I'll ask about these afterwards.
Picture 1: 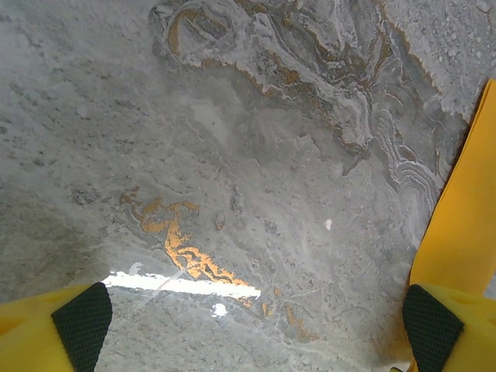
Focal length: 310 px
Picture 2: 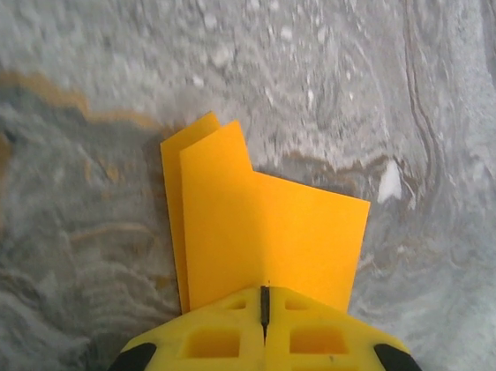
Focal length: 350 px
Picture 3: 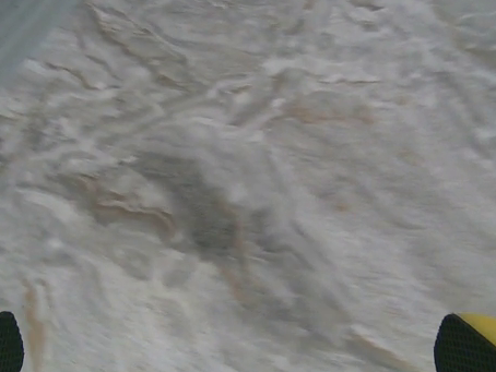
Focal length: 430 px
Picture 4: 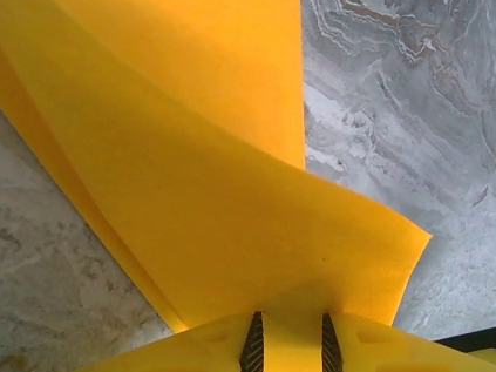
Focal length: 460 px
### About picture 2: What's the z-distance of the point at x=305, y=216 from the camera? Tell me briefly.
I'd estimate 10.1 cm.

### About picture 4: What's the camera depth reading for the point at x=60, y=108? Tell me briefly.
Its depth is about 7.0 cm.

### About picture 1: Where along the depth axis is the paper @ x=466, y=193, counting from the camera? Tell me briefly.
Looks like 18.8 cm.

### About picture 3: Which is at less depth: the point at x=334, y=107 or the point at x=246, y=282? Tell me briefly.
It's the point at x=246, y=282.

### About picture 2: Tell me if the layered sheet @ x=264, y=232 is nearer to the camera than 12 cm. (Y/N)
Y

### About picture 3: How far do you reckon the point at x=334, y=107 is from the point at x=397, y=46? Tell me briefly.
Straight line: 8.1 cm.

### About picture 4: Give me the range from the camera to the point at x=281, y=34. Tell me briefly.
Looks like 10.3 cm.

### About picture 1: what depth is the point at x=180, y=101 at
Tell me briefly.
Looks like 10.1 cm.

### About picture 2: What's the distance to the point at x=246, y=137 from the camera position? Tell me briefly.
The point at x=246, y=137 sits about 8.6 cm away.

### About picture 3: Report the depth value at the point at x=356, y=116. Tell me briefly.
30.8 cm, roughly.

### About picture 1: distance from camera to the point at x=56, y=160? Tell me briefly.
About 9.0 cm from the camera.

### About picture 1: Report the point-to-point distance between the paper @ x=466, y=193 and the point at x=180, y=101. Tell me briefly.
Around 18.3 cm, point to point.

